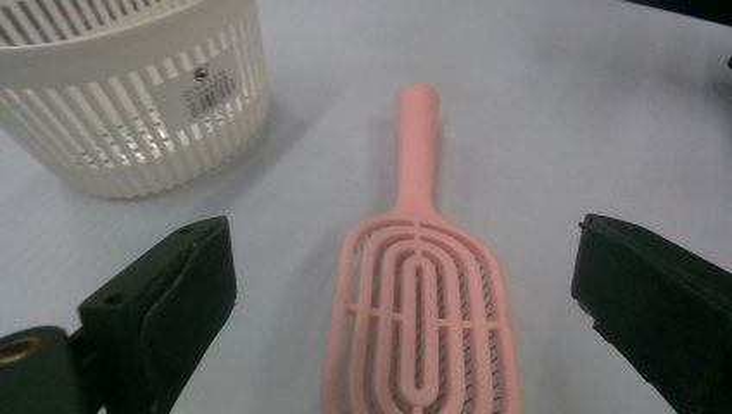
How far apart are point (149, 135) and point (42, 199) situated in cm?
9.4

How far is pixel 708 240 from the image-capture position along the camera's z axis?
0.22 meters

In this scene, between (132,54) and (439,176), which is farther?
(439,176)

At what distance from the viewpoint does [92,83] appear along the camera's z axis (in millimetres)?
162

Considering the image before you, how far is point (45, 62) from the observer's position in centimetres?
14.9

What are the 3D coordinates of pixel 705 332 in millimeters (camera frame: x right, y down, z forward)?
(54, 20, 60)

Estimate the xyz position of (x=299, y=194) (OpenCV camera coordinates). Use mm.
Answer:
(-42, -8, 234)

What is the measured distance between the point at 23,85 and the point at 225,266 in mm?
146

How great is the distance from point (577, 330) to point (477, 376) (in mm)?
81

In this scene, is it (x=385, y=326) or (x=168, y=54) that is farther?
(x=168, y=54)

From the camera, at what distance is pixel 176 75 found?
182mm

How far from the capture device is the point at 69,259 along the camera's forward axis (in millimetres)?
200

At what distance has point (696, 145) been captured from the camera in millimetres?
275

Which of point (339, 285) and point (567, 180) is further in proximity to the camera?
point (567, 180)

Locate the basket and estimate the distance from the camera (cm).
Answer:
(130, 95), 17.3 cm

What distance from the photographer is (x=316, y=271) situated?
0.662ft

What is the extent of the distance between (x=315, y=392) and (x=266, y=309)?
4.7 cm

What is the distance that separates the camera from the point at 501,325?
0.15m
